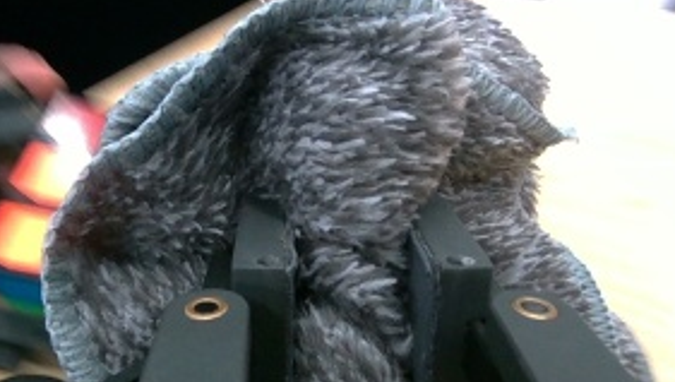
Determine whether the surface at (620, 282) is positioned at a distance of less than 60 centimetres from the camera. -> yes
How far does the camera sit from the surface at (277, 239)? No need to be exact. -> 8 centimetres
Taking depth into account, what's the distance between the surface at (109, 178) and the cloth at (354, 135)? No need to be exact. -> 4 centimetres
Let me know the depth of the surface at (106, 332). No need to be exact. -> 9 centimetres
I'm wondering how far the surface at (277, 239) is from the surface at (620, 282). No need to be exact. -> 23 centimetres
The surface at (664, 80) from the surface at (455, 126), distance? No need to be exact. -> 37 centimetres
